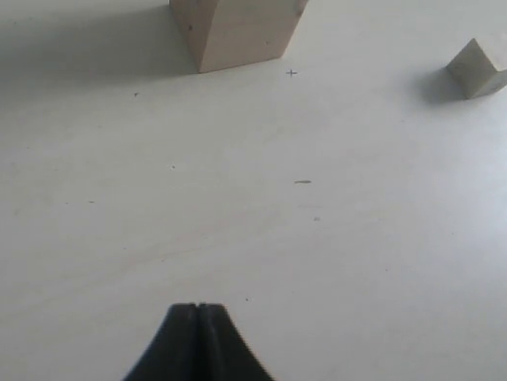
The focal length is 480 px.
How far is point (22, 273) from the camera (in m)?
0.317
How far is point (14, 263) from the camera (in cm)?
31.9
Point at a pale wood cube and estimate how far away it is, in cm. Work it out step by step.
Location: (481, 68)
Edge pixels: (478, 37), (478, 95)
Span in the image = 95 - 37 = 58 px
True span ≈ 4.9 cm
Distance from the camera = focal length * true span / span in the image = 480 * 4.9 / 58 = 40.6 cm
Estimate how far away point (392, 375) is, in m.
0.326
